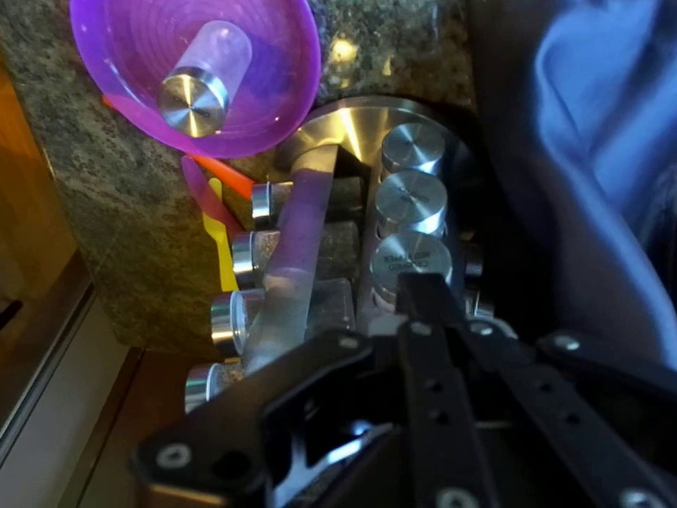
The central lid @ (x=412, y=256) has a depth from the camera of 27.7 centimetres.
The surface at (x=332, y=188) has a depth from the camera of 40.3 centimetres.
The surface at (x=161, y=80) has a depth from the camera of 41.5 centimetres.
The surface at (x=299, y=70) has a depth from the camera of 39.5 centimetres.
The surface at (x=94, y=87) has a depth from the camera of 43.2 centimetres.
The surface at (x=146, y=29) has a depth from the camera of 38.7 centimetres.
